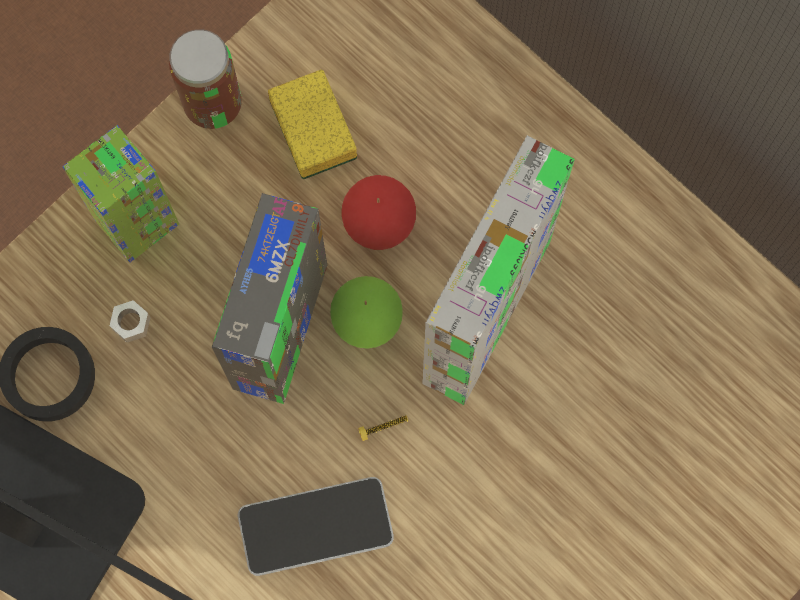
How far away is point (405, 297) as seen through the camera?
1.879 meters

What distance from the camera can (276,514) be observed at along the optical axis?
5.938 feet

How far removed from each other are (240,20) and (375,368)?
105.2 cm

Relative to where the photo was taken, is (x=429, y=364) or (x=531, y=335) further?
(x=531, y=335)

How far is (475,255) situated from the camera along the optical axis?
159.2 cm

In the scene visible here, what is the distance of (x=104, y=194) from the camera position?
171.4 cm

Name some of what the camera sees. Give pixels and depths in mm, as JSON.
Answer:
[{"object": "jar", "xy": [205, 78], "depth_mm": 1796}, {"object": "box", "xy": [272, 298], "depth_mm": 1661}]

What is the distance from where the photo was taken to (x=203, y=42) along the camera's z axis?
180.7 cm

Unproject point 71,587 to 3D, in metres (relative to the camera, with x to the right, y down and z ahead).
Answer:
(-0.351, 0.307, 1.789)

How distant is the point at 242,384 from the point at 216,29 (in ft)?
3.536

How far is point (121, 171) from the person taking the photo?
172.0cm

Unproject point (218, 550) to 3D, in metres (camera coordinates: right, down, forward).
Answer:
(-0.196, 0.270, 1.809)

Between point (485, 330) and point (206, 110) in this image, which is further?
point (206, 110)

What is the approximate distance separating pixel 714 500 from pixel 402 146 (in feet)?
1.738

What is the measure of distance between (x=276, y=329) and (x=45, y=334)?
33.0 cm

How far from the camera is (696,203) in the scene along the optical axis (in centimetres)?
190.5

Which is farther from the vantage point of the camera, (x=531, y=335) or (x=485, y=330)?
(x=531, y=335)

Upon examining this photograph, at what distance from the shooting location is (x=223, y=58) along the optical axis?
180.2 cm
